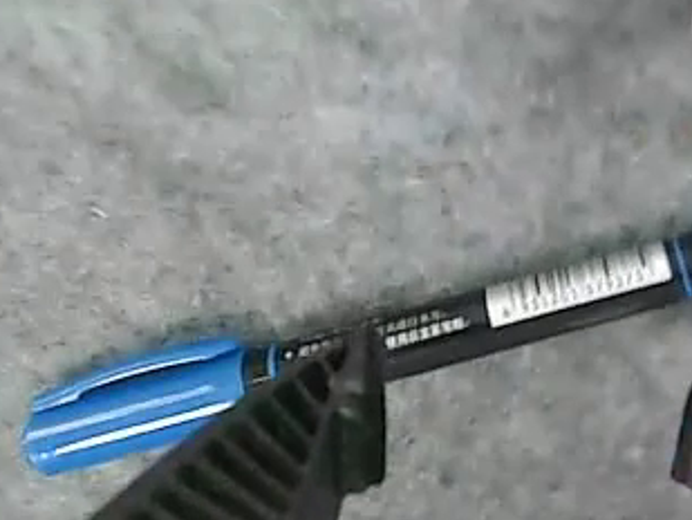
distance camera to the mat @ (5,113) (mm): 166
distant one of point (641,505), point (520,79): point (641,505)
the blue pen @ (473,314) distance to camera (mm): 162
